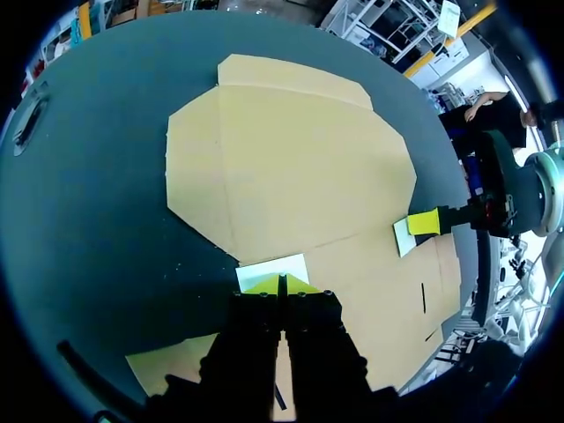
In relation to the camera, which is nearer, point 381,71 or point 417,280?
point 417,280

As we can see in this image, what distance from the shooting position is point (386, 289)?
0.441ft

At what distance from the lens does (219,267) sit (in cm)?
9.7

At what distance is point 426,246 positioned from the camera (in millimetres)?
172

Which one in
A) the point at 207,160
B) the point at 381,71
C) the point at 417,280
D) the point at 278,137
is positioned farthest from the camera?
the point at 381,71

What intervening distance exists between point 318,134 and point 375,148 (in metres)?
0.073

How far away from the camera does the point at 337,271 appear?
121 mm

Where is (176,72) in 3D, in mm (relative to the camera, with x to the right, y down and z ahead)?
(-99, -124, 117)

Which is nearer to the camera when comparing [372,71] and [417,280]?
[417,280]

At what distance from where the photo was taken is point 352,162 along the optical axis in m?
0.153

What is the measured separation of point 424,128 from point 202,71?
1.314 ft

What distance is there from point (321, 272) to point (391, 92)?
351 mm

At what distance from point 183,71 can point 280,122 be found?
109 mm

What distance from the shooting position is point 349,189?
0.470 ft

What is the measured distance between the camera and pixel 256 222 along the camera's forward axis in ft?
0.359

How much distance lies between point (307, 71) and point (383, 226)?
0.185 meters

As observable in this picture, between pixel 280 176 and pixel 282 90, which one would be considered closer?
pixel 280 176

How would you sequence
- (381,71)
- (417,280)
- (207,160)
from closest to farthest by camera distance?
(207,160)
(417,280)
(381,71)

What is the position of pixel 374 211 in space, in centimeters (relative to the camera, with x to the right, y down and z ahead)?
(7.9, 0.5, 14.8)

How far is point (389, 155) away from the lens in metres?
0.181

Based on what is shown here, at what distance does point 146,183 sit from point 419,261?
259mm

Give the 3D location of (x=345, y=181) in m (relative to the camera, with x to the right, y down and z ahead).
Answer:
(0.050, -0.021, 0.144)

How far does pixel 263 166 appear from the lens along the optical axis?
0.121 metres
